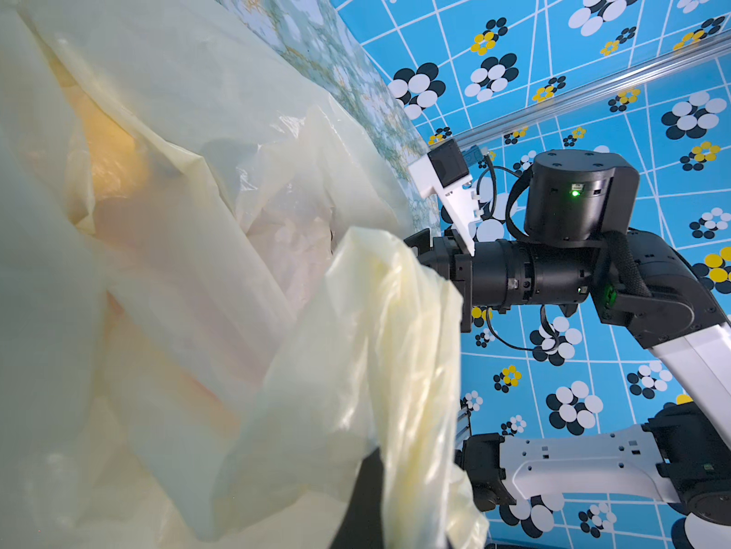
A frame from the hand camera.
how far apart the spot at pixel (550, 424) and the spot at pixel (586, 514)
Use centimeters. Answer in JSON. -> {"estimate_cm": 16.6}
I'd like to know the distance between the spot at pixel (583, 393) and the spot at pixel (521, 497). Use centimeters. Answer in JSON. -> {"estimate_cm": 38.8}
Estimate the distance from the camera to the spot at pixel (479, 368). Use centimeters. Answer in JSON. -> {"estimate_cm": 81.6}
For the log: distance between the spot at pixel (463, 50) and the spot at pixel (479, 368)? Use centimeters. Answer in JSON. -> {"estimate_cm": 72.9}
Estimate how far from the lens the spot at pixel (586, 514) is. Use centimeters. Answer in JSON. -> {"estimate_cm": 65.6}
